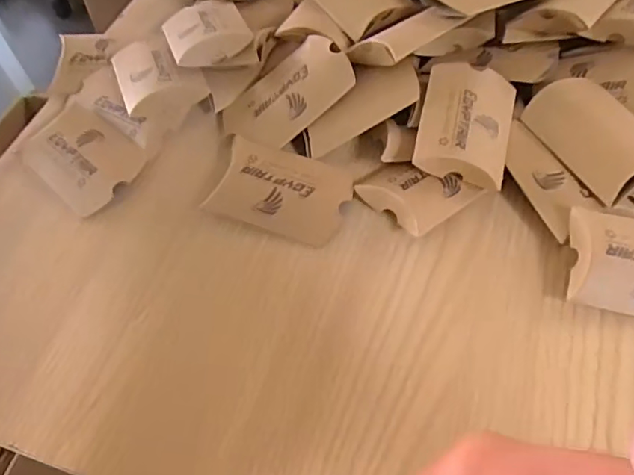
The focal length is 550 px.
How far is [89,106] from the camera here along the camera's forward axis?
0.399 metres

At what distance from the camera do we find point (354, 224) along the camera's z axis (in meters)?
0.343

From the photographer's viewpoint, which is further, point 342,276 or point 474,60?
point 474,60

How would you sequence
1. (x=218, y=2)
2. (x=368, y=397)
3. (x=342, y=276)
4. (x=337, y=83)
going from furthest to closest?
(x=218, y=2) > (x=337, y=83) > (x=342, y=276) > (x=368, y=397)

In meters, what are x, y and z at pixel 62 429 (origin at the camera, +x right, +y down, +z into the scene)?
(-0.131, 0.099, 0.285)

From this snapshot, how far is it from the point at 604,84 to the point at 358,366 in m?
0.244

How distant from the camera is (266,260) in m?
0.335

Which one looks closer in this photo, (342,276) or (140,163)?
(342,276)

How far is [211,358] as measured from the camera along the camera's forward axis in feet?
1.002

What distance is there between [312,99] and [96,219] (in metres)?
0.161

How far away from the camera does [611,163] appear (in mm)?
336

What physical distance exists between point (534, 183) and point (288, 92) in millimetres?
168

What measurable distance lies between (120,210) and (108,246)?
2.7 centimetres

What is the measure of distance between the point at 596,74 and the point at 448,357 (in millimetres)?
218

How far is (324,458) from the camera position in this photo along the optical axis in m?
0.274

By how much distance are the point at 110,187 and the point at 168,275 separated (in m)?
0.079

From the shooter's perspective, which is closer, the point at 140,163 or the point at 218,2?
the point at 140,163

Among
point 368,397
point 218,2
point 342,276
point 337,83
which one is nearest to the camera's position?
point 368,397

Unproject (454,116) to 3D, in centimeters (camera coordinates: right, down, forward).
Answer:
(8.5, -7.5, 34.5)

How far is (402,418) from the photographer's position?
283 millimetres

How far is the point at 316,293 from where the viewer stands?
0.324 metres

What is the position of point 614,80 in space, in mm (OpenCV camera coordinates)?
(193, -102, 360)

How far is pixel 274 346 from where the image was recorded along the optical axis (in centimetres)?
30.8
